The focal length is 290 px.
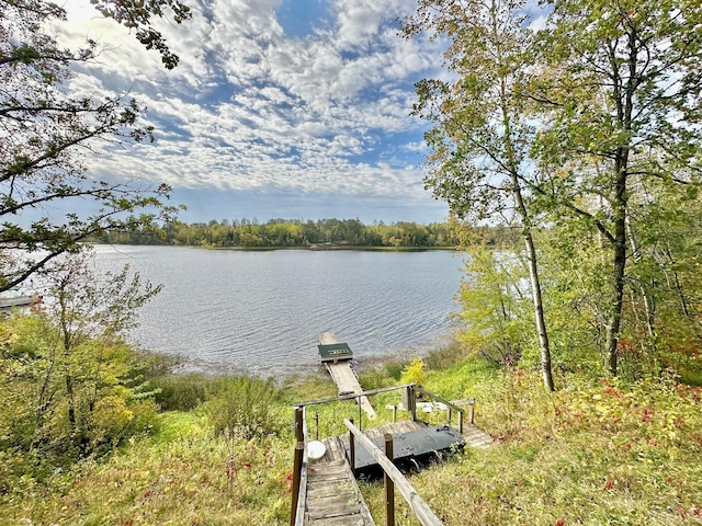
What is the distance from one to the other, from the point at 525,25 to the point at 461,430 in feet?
29.1

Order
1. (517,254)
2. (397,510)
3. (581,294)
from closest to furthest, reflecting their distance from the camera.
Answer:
(397,510)
(581,294)
(517,254)

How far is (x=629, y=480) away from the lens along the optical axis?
3.35 meters

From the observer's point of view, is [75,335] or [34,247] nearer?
[34,247]

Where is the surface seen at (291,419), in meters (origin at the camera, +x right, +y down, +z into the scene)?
(-1.99, 5.21, 9.80)

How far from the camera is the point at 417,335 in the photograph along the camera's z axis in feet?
72.6

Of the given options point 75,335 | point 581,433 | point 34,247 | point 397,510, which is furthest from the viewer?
point 75,335

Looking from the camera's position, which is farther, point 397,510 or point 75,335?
point 75,335

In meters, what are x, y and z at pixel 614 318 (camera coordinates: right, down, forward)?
(4.75, 1.00, 5.29)

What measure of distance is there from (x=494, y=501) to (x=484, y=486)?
1.08ft

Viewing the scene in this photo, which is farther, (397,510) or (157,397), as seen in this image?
(157,397)

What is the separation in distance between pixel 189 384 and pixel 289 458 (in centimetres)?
1074

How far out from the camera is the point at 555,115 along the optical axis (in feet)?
17.4

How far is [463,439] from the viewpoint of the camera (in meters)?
5.89

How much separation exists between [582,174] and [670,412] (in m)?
3.79

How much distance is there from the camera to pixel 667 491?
3.01 metres

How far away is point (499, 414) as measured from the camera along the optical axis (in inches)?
283

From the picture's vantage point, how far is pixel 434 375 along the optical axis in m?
15.6

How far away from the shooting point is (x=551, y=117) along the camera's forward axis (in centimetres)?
588

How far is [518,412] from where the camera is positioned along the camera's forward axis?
22.0 feet

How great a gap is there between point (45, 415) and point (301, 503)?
703cm

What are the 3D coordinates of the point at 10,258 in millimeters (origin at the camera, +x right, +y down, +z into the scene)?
(-4661, -68, 4023)

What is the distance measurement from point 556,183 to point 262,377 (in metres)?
15.9
